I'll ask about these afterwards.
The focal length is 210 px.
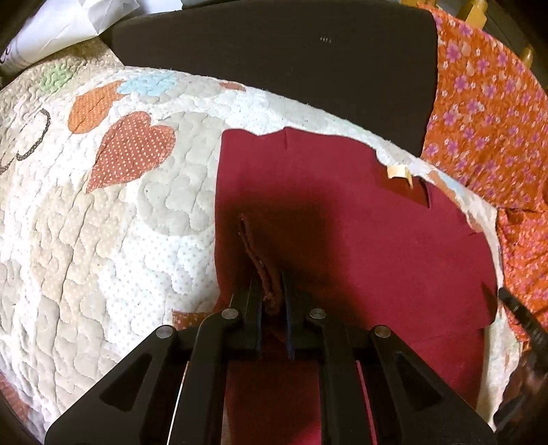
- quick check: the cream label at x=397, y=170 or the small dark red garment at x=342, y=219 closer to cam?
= small dark red garment
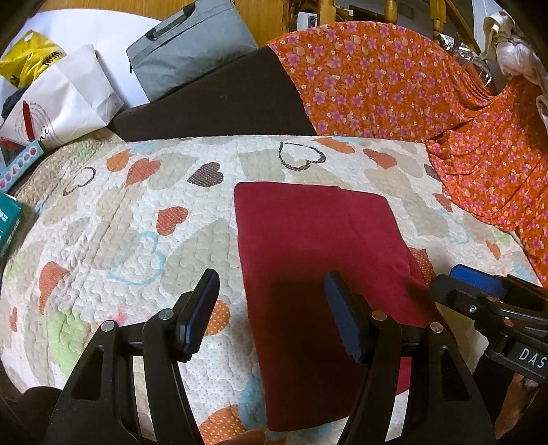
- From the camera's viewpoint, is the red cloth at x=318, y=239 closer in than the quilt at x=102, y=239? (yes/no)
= Yes
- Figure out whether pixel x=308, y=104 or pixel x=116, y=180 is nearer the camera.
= pixel x=116, y=180
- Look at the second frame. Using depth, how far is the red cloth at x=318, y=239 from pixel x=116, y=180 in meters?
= 0.430
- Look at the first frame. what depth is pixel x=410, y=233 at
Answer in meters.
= 0.172
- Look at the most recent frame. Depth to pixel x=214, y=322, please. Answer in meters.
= 0.193
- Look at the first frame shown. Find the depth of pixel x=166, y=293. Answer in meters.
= 0.122
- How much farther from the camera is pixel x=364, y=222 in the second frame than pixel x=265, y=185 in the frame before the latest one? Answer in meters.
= 0.069
